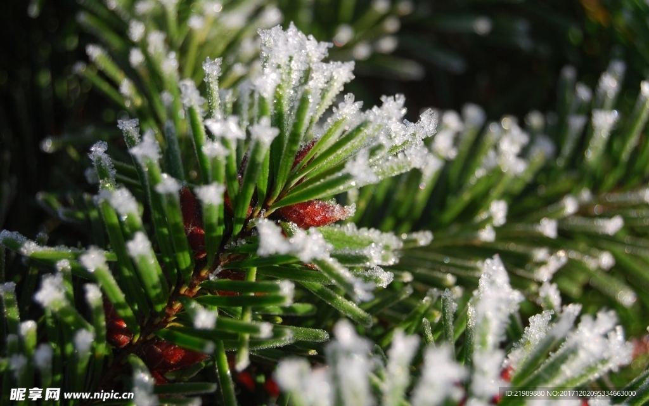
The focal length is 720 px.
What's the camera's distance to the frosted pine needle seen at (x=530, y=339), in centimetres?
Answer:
Approximately 11.5 cm.
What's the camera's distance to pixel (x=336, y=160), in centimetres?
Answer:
Approximately 11.7 cm.
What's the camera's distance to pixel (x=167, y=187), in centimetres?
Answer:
Approximately 10.8 cm.
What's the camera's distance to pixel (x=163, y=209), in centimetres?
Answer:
Approximately 11.4 cm.
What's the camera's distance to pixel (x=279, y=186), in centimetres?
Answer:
Approximately 11.7 cm.
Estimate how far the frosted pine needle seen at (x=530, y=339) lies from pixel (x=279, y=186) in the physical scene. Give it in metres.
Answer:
Close to 0.047 m.
